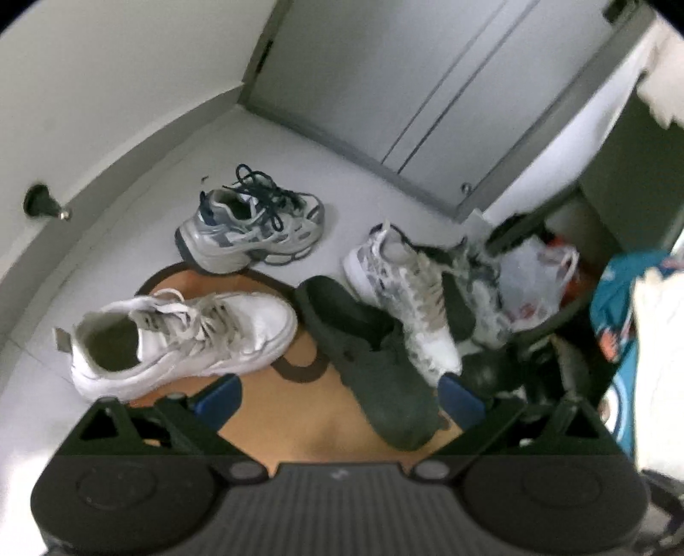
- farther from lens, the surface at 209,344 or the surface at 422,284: surface at 422,284
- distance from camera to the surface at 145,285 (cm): 39
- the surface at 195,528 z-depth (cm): 4
